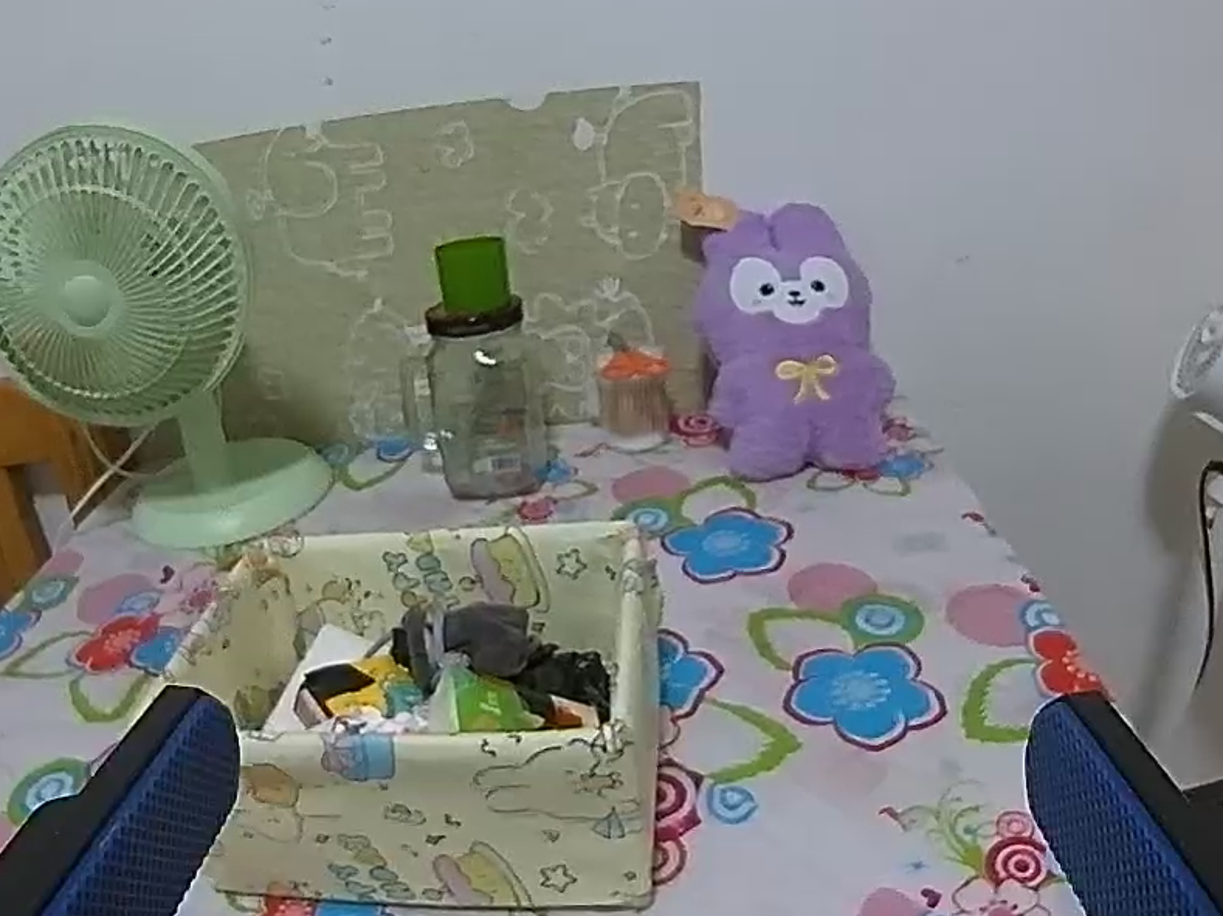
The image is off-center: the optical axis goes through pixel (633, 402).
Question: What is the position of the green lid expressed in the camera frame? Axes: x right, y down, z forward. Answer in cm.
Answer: (-11.2, -11.4, 65.3)

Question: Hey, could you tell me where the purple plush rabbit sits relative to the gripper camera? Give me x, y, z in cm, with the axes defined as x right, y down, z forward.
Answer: (12.5, -2.7, 67.8)

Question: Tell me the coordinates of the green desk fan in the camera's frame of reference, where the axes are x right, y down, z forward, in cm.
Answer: (-33.5, -10.0, 54.1)

